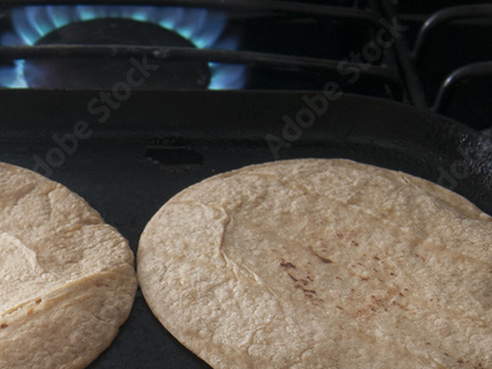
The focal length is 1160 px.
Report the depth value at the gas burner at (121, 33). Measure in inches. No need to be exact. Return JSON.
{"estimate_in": 18}

